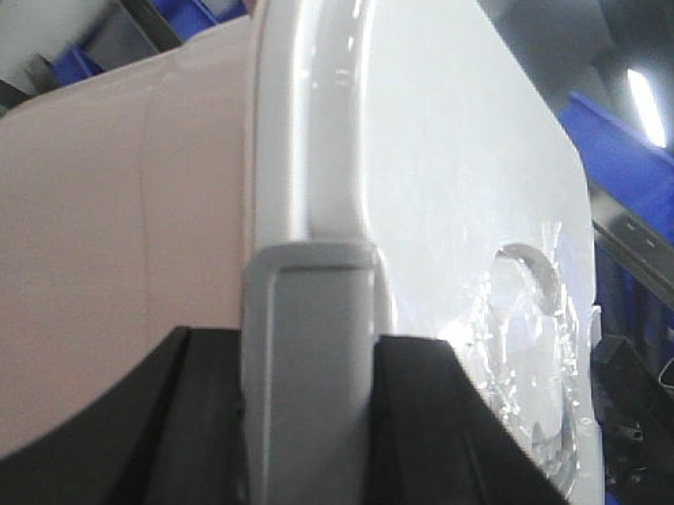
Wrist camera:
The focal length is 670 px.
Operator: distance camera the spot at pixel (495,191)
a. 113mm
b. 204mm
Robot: b
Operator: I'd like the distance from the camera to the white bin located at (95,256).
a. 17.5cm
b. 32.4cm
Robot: a
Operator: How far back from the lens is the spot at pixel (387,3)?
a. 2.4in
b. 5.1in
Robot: b
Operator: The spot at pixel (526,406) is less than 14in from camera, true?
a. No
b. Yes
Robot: b
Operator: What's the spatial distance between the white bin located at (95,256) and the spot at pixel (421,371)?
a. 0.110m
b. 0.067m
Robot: a
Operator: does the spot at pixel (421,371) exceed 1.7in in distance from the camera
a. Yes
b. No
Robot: a
